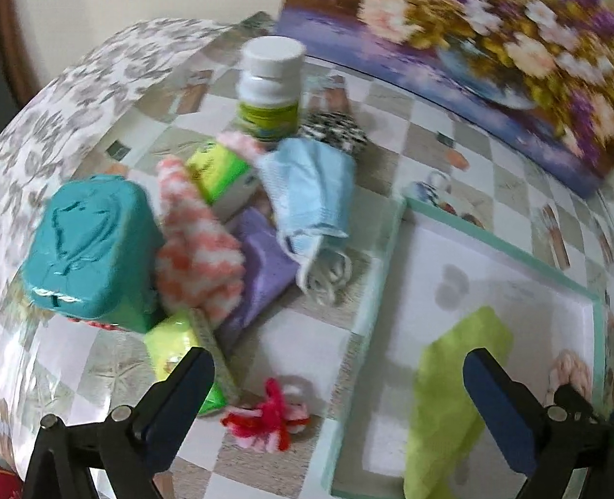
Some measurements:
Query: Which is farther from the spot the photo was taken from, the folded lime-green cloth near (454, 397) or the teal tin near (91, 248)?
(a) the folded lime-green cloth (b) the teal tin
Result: (a)
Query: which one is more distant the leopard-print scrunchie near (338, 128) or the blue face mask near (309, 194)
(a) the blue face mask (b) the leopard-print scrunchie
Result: (b)
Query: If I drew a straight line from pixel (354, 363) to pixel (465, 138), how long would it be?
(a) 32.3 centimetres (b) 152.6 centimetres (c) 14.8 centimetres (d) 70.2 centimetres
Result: (a)
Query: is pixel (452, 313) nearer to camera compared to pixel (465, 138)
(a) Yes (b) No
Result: (a)
